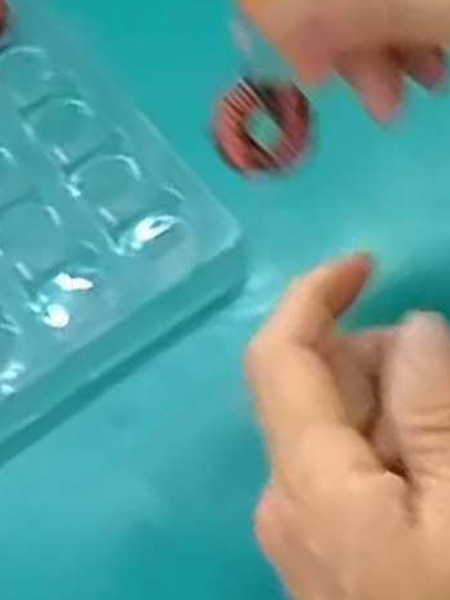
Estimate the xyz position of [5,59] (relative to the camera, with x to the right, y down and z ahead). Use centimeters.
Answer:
(-8.6, -9.5, 40.2)

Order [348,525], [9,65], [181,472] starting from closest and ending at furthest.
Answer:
[348,525]
[181,472]
[9,65]

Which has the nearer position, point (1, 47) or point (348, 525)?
point (348, 525)

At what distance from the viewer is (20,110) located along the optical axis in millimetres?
389

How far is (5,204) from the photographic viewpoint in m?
0.373

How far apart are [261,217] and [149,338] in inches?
2.35

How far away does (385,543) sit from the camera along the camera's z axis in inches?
9.40

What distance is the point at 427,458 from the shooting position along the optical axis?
24.9 cm

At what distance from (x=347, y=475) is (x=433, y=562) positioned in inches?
1.07

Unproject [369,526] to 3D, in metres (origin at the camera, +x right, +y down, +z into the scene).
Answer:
(0.033, 0.052, 0.240)

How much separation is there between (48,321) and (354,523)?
15.1 centimetres

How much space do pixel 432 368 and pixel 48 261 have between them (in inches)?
6.15

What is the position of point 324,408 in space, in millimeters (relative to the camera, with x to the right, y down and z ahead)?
(24, 26, 253)

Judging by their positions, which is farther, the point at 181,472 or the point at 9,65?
the point at 9,65

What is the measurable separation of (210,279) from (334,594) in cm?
13.9

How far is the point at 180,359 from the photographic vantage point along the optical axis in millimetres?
347

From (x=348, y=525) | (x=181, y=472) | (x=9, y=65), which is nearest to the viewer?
(x=348, y=525)

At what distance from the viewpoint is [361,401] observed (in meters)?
0.282

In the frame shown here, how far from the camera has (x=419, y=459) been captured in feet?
0.822

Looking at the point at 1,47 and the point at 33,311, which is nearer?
the point at 33,311

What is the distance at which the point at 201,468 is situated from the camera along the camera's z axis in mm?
329

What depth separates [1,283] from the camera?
360 mm
